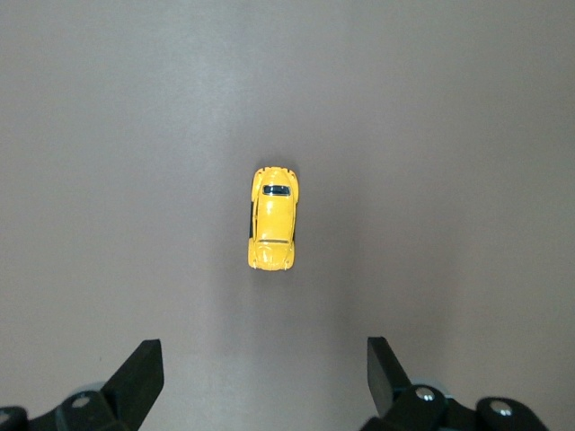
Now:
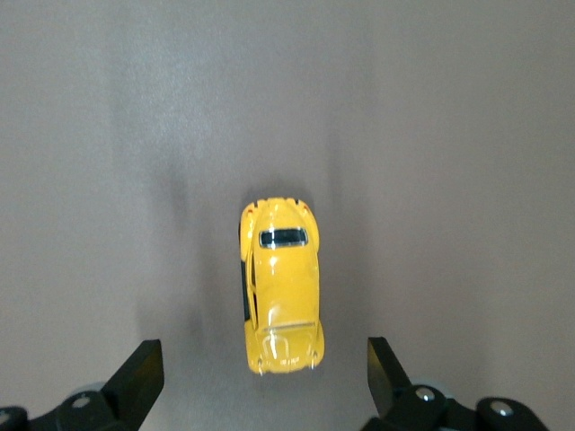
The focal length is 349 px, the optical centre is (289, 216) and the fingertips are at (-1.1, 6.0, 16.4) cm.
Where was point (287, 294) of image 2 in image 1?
[274, 223]
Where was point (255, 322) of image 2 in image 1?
[255, 237]
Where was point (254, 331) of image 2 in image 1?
[254, 242]
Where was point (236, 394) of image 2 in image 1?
[240, 280]
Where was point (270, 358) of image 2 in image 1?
[261, 261]
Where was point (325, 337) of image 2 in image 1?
[296, 255]
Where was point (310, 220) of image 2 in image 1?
[294, 182]
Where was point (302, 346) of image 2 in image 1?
[280, 255]
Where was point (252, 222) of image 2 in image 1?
[260, 179]
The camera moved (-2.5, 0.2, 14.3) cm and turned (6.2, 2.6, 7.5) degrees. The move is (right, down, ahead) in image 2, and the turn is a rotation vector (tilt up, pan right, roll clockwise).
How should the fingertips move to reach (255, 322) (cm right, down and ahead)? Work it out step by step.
Match in image 1: (255, 237)
Lens distortion: small
Without the rotation = (255, 237) rotated by (-6.2, -2.6, -7.5) degrees = (244, 281)
Disparity in y = 281 - 322 = -41 px
Pixels from centre = 281 - 216 = 65 px
Depth = (focal length * move down - pixels from centre * move ahead) / disparity = (349 * 0.2 - 65 * 14.3) / (-41) = (69.8 - 929.5) / (-41) = -859.7 / (-41) = 21.0 cm
Right of the camera = (x - centre x) * depth / focal length = (255 - 289) * 21.0 / 349 = -2.0 cm
Down from the camera = (y - centre y) * depth / focal length = (322 - 216) * 21.0 / 349 = 6.4 cm
From the fingertips = (right, down, depth) - fingertips = (-2.0, 6.4, 21.0) - (-1.1, 6.0, 16.4) = (-0.9, 0.4, 4.6) cm
Between the fingers? no
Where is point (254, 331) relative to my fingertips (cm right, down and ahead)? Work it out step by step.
Match in image 1: (254, 242)
Lens distortion: small
Without the rotation = (254, 242) rotated by (-6.2, -2.6, -7.5) degrees = (244, 286)
Disparity in y = 286 - 331 = -45 px
Pixels from centre = 286 - 216 = 70 px
Depth = (focal length * move down - pixels from centre * move ahead) / disparity = (349 * 0.2 - 70 * 14.3) / (-45) = (69.8 - 1001) / (-45) = -931.2 / (-45) = 20.7 cm
Right of the camera = (x - centre x) * depth / focal length = (254 - 289) * 20.7 / 349 = -2.1 cm
Down from the camera = (y - centre y) * depth / focal length = (331 - 216) * 20.7 / 349 = 6.8 cm
From the fingertips = (right, down, depth) - fingertips = (-2.1, 6.8, 20.7) - (-1.1, 6.0, 16.4) = (-1.0, 0.8, 4.3) cm
Between the fingers? no
